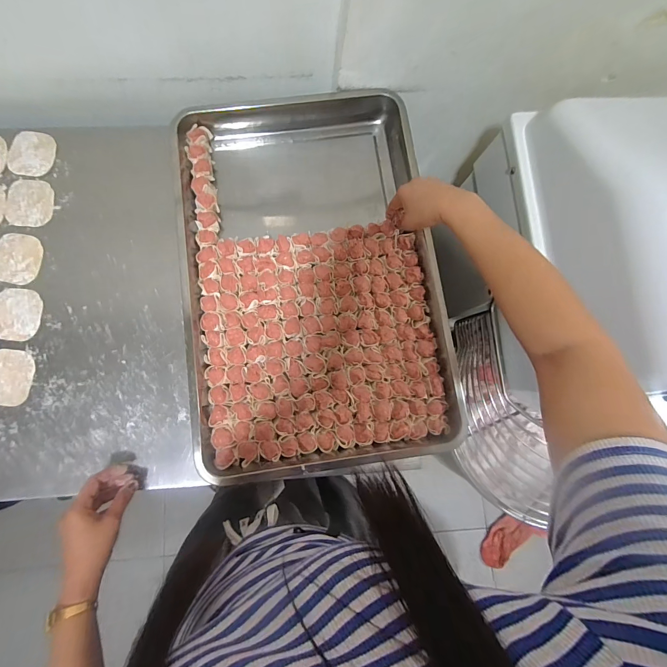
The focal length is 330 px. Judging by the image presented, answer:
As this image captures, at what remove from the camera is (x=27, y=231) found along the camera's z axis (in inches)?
19.95

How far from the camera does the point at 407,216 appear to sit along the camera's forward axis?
46.9cm

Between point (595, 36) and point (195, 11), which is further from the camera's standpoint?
point (595, 36)

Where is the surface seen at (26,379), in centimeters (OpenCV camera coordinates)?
(-47.1, 7.0, 48.3)

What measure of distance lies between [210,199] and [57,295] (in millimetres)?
289

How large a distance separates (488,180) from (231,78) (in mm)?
491

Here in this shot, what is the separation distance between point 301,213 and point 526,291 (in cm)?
39.1

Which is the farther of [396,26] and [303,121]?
[303,121]

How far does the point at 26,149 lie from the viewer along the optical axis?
0.518m

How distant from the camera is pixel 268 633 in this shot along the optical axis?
0.213 meters

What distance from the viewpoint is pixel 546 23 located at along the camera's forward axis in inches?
19.08

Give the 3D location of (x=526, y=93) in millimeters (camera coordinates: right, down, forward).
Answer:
(351, -439, 606)

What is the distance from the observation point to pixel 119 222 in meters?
0.535

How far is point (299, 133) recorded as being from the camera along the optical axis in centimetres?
58.1

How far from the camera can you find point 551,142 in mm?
497

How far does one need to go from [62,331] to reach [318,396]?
417 mm

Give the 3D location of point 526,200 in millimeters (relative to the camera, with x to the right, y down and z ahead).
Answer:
(299, -208, 524)

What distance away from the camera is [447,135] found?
692mm

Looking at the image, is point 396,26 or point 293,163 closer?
point 396,26

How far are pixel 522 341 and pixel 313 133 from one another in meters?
0.494

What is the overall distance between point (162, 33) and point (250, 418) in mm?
580
